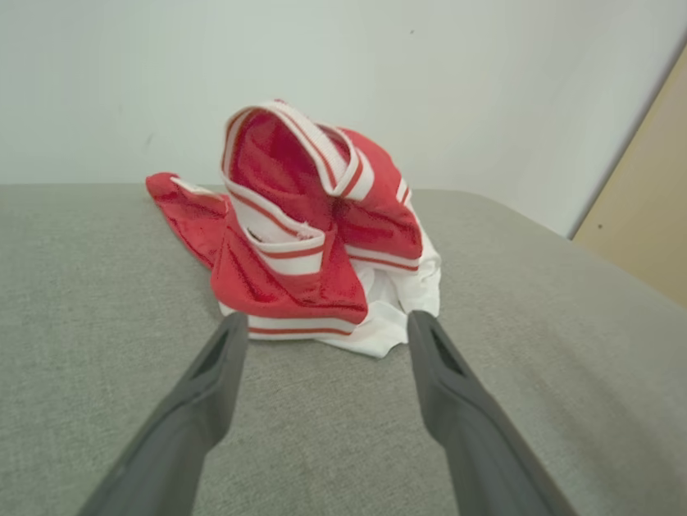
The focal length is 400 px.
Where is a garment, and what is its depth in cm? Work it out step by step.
Pixel: (317, 253)
Opposite edges: (233, 116), (380, 356)
Span in the image = sqrt((380 - 233)**2 + (356 - 116)**2) = 281 px
Physical span ~ 14.8 cm
Distance = focal length * physical span / span in the image = 400 * 14.8 / 281 = 21.1 cm
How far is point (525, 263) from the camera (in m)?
0.428
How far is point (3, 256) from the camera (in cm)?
22.8
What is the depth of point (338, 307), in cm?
21.2
